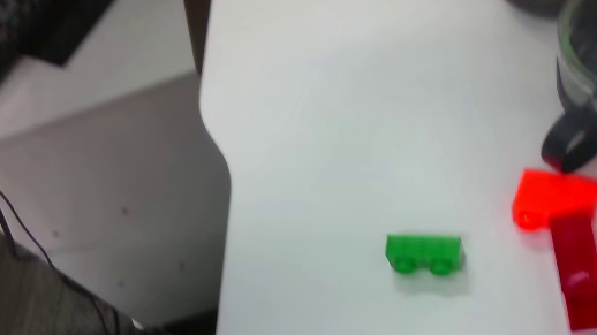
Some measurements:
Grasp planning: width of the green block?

0.6 inches

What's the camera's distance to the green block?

11.7 inches

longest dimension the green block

1.3 inches

